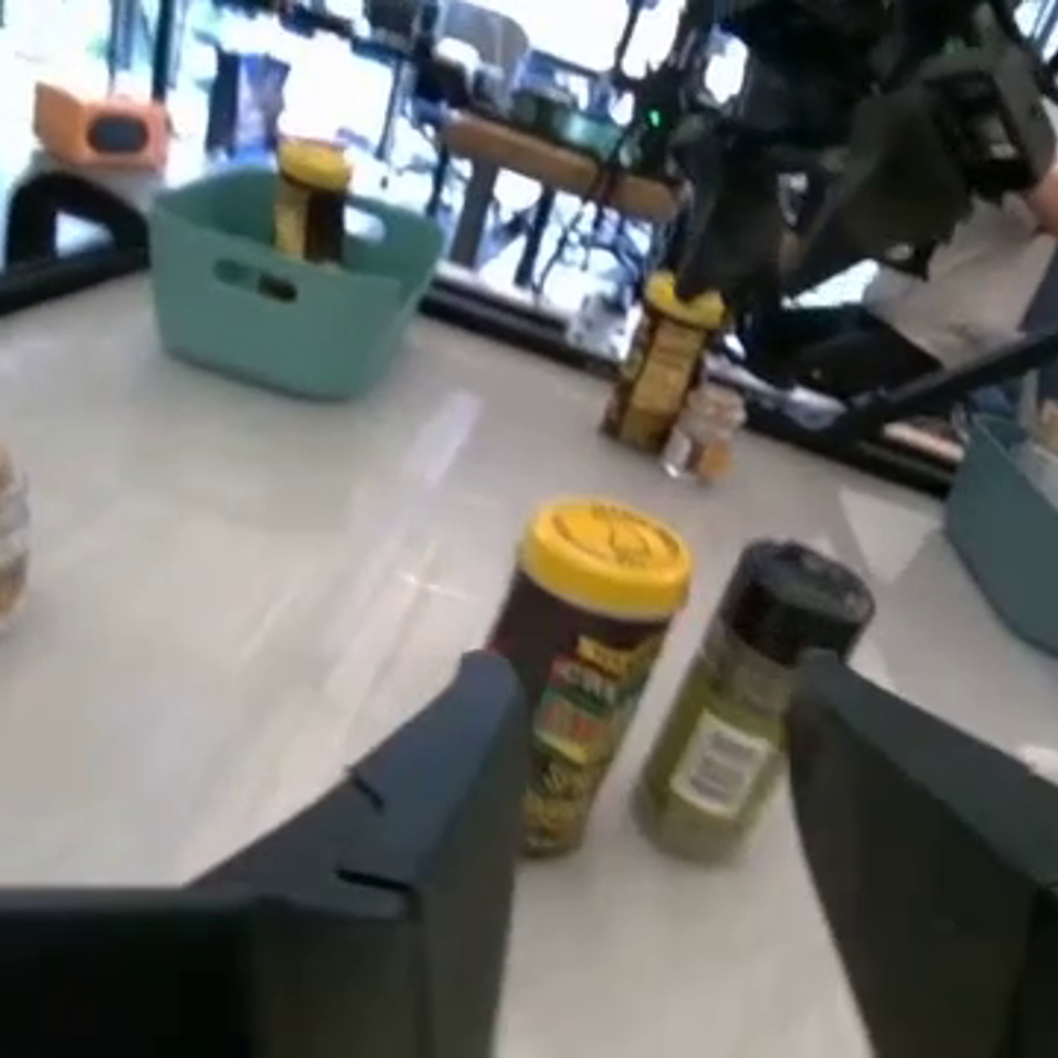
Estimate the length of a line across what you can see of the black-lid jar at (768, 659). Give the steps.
Actual span: about 10.7 cm
Opposite edges: (672, 854), (821, 554)
Apparent span = sqrt((821 - 672)^2 + (854 - 554)^2) = 335 px
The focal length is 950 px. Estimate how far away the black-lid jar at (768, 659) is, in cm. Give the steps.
Depth = focal length * actual span / apparent span = 950 * 10.7 / 335 = 30.3 cm
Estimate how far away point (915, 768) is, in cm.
7.5
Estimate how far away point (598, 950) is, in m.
0.263
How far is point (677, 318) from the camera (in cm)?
59.5
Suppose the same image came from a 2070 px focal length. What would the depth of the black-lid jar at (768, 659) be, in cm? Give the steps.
Depth = focal length * actual span / apparent span = 2070 * 10.7 / 335 = 66.1 cm
